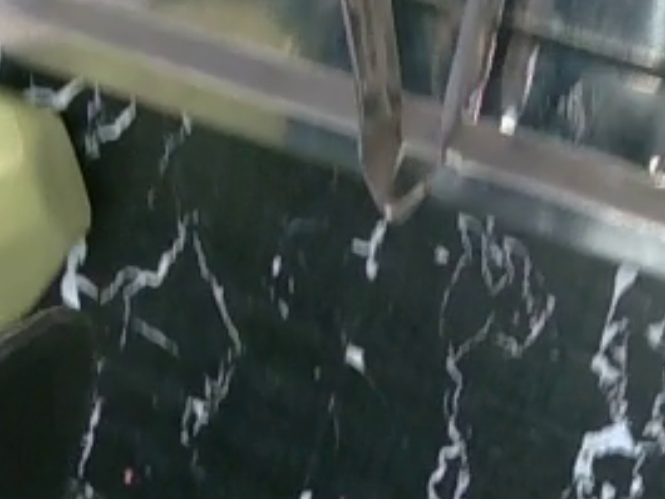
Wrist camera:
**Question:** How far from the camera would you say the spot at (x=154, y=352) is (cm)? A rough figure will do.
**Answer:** I'd say 32 cm.

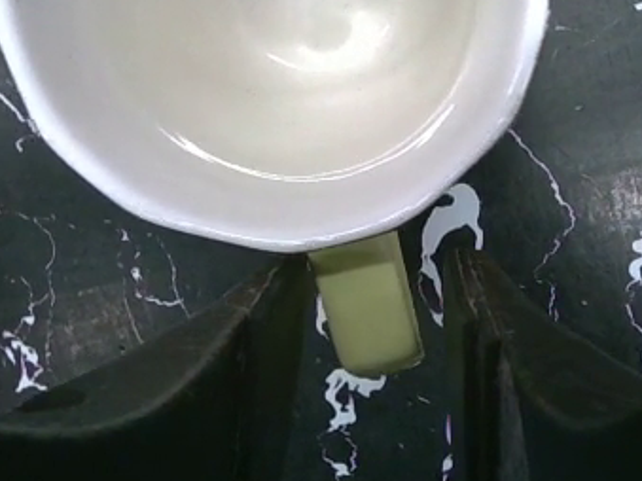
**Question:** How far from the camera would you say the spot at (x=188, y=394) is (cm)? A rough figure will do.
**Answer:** I'd say 8 cm.

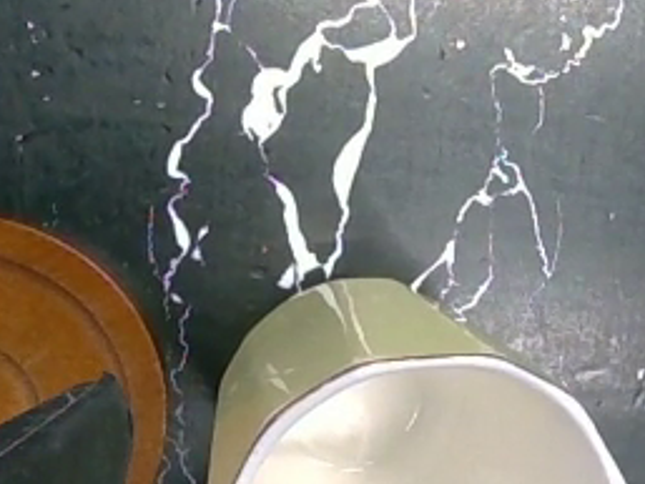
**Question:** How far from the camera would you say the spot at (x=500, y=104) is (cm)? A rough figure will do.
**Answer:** I'd say 29 cm.

